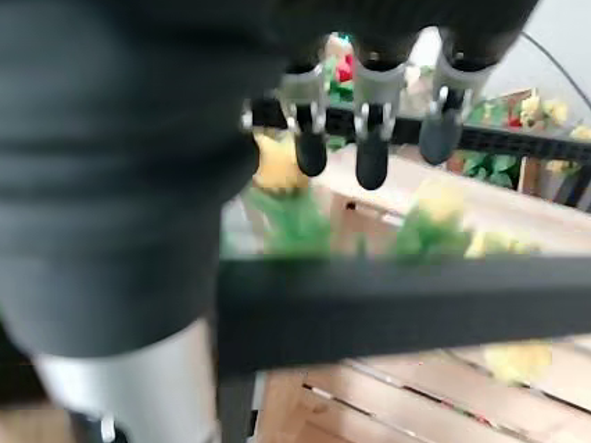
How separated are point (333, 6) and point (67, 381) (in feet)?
0.234

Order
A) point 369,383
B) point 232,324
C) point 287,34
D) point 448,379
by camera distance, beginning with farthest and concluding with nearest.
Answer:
point 369,383 → point 448,379 → point 232,324 → point 287,34

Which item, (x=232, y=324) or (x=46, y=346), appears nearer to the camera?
(x=46, y=346)

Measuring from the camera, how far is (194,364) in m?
0.073

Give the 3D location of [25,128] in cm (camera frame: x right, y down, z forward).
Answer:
(-2.8, -1.0, 4.9)

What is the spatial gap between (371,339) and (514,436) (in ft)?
1.631

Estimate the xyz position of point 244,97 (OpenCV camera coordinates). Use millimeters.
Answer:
(-7, -16, 61)

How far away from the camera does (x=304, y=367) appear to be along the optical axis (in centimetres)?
14.1

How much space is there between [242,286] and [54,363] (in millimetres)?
67

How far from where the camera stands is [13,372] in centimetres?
10.1

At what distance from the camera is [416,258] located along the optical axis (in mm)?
164

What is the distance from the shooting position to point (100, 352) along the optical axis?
6.4cm

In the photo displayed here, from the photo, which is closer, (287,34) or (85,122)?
(85,122)

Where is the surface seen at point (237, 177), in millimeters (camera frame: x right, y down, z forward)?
(-8, -6, 64)

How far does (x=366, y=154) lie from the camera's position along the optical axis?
0.189 metres

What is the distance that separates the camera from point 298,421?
0.604m

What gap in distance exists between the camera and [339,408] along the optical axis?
1.964 ft

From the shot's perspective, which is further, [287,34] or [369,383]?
[369,383]

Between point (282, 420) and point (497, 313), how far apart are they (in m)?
0.481

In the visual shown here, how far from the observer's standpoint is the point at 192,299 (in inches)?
2.64

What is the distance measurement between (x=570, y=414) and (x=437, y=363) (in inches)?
6.17

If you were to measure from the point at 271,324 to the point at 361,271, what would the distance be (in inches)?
1.52

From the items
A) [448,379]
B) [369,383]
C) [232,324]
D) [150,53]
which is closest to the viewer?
[150,53]
